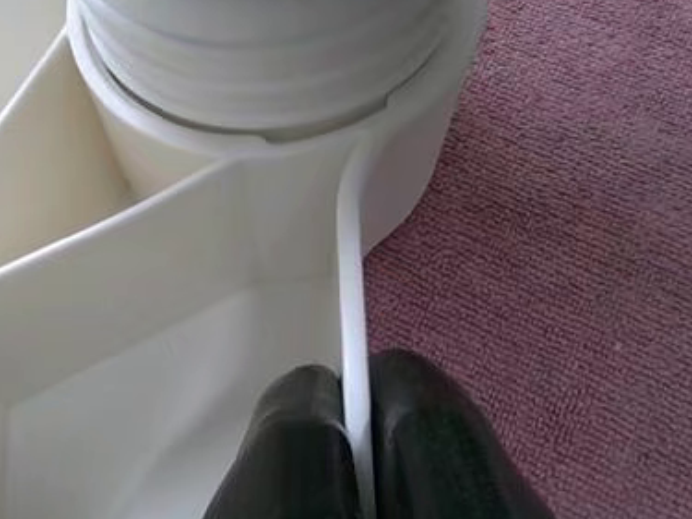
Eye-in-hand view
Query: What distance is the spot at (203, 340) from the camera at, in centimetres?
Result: 13.8 cm
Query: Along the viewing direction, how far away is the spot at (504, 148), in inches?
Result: 6.2 in
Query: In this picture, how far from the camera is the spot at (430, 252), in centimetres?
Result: 14.6 cm
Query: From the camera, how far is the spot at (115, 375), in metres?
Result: 0.137 m
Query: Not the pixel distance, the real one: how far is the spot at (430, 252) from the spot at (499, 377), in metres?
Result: 0.027 m
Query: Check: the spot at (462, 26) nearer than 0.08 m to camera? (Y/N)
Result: N
